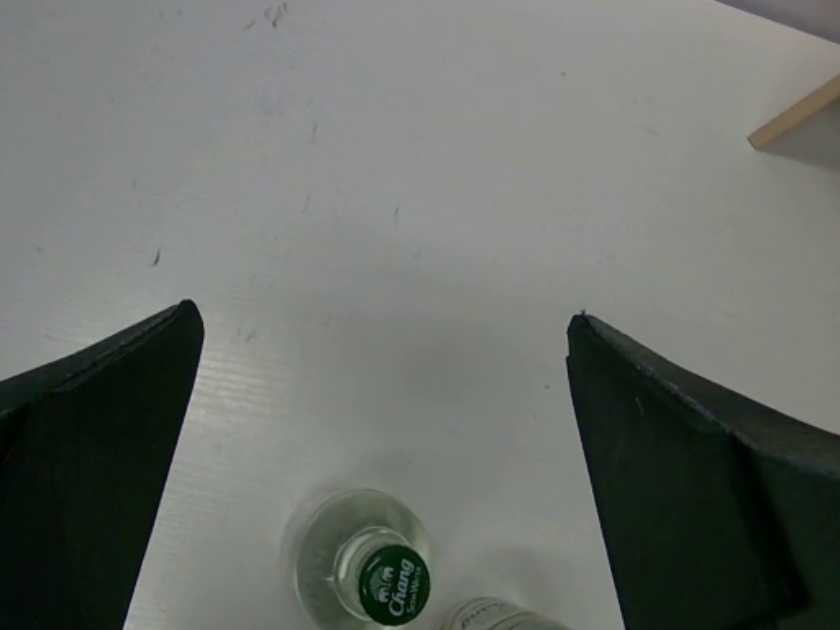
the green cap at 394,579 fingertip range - 13.1 centimetres
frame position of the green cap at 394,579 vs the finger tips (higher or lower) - lower
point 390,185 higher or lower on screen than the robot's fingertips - higher
